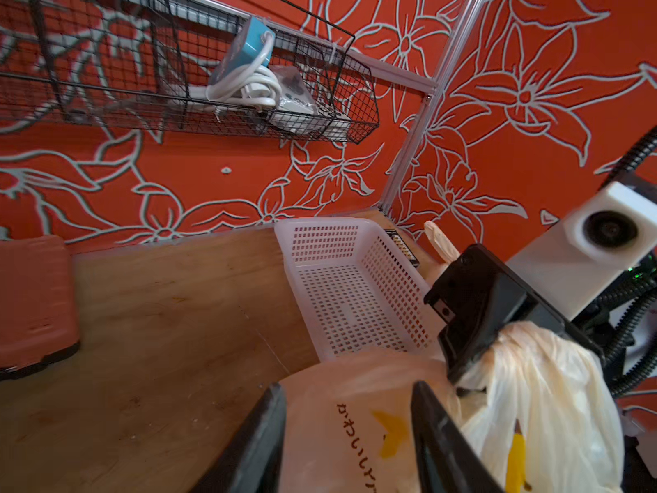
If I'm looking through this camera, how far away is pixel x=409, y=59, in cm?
~68.2 cm
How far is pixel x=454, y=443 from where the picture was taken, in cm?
~6.7 cm
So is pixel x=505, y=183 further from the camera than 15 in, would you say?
Yep
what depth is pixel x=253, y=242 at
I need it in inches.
~25.7 in
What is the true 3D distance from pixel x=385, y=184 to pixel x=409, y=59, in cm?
~37.9 cm
